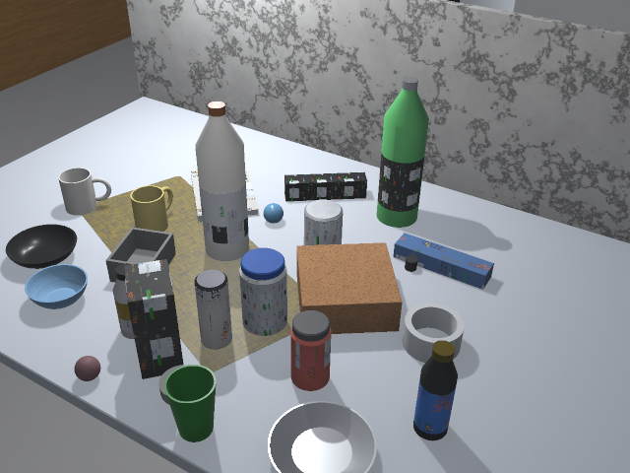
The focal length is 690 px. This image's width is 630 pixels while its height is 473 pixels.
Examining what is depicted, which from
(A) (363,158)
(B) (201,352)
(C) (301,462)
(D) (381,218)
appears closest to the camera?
(C) (301,462)

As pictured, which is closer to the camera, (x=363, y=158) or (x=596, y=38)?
(x=596, y=38)

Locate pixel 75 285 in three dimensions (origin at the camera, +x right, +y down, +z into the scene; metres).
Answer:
(-0.442, 0.090, 1.264)

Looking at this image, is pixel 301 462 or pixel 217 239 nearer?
pixel 301 462

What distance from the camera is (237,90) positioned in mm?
1769

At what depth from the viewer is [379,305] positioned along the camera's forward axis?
1151 mm

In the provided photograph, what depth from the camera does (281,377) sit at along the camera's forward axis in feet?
3.603

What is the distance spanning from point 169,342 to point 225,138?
1.226 feet

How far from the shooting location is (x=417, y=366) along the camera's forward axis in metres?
1.123

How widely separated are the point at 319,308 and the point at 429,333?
0.660 feet

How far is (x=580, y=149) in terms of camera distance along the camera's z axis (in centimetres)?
136.8

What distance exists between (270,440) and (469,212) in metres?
0.746

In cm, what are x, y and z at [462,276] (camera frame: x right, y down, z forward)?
(27.8, 7.5, 129.4)

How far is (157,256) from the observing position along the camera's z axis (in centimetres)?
127.0

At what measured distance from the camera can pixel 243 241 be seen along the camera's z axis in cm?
134.1

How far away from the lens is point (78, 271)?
1261 mm

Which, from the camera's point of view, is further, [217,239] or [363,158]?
[363,158]

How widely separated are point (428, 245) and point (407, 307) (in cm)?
15.8

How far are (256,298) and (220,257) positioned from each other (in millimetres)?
246

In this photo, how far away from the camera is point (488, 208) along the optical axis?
151.3 cm

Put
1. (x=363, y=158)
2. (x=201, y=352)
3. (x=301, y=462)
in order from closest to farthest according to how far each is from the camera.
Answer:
1. (x=301, y=462)
2. (x=201, y=352)
3. (x=363, y=158)

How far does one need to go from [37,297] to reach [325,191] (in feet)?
2.067

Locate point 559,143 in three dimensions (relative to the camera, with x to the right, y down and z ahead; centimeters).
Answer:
(49.4, -18.8, 138.4)
